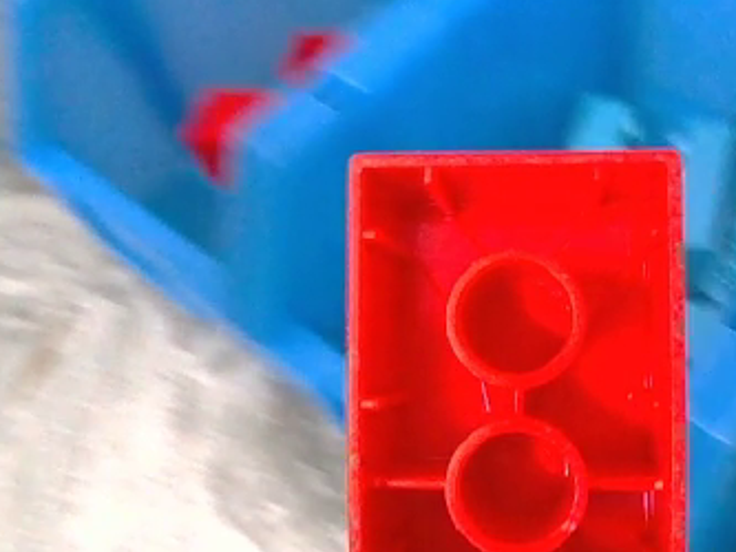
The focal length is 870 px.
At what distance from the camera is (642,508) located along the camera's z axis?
0.255 feet

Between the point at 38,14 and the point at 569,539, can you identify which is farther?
the point at 38,14

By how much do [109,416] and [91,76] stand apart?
0.464 feet

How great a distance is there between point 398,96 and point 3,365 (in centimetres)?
22.1

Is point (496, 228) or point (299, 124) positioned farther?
point (299, 124)

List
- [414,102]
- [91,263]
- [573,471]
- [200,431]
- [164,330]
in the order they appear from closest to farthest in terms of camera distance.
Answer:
[573,471] < [414,102] < [200,431] < [164,330] < [91,263]

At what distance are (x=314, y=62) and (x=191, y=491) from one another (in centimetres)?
20.8

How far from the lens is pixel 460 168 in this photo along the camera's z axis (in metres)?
0.081

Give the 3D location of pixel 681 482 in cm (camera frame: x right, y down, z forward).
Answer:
(2.8, 1.8, 7.3)

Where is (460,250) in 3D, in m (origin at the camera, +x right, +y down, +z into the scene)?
(0.009, -0.003, 0.086)

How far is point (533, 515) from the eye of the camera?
79 millimetres

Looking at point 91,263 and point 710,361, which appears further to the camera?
point 91,263

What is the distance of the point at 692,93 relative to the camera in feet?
1.222

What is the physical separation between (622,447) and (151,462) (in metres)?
0.294

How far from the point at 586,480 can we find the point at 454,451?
1.4 cm

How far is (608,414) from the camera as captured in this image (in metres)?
0.079

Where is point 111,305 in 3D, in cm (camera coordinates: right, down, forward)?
(-11.1, 1.3, 40.0)

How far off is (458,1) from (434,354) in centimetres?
22.8

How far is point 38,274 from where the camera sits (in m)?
0.422

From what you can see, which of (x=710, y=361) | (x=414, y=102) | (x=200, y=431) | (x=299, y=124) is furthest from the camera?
(x=200, y=431)

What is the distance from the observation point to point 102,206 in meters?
0.358

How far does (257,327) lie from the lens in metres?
0.296

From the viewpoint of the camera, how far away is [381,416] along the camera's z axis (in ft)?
0.269
